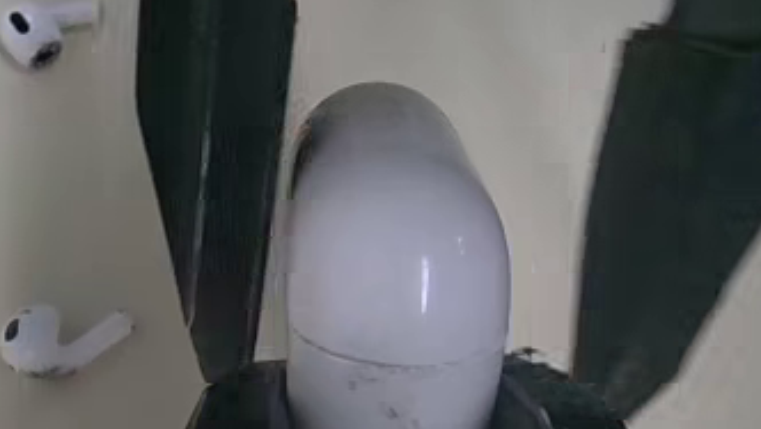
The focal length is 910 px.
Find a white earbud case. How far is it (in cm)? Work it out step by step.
Position in the image: (397, 336)
Edge pixels: (287, 329), (507, 329)
Apparent size = 507 - 287 = 220 px
True size ≈ 2.0 cm
Distance from the camera = focal length * true size / apparent size = 910 * 2.0 / 220 = 8.3 cm
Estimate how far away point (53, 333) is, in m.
0.21
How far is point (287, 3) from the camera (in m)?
0.09
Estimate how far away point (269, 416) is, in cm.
8.3
